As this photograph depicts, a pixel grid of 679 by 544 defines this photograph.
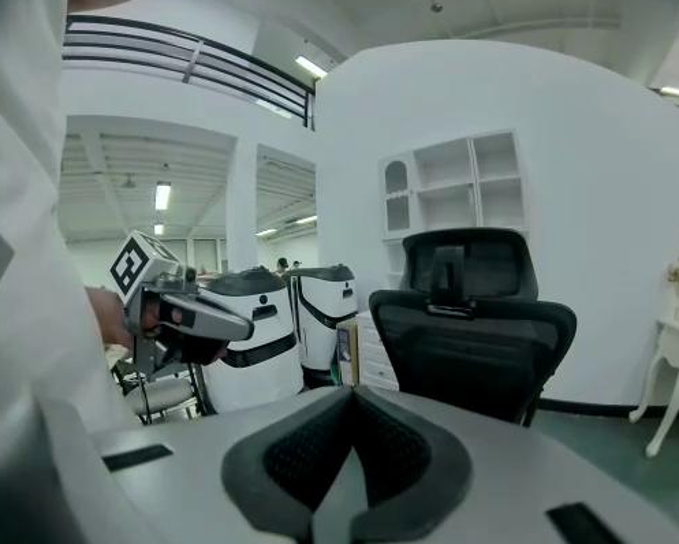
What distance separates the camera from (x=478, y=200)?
1.06 meters

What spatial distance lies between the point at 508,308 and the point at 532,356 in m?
0.13

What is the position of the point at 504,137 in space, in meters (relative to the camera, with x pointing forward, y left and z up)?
(0.920, -0.990, 0.856)

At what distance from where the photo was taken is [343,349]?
4.456 feet

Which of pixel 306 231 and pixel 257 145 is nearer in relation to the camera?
pixel 257 145

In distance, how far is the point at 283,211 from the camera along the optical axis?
15.753ft

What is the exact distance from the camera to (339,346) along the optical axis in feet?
4.53

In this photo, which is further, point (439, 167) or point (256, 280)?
point (439, 167)

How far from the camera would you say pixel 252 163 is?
5.968 feet

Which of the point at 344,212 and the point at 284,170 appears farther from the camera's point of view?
the point at 284,170

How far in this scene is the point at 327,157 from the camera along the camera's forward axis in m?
2.21

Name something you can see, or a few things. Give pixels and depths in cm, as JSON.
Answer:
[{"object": "chair", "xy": [474, 325], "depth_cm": 37.9}]

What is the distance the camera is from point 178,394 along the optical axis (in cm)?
89.8

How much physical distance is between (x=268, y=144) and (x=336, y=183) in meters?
0.83

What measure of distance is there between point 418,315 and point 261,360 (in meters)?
0.96

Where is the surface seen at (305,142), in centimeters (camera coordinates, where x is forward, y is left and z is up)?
(224.7, 42.1, 153.2)

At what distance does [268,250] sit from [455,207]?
215.97 inches

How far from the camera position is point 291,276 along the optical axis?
168.1 centimetres
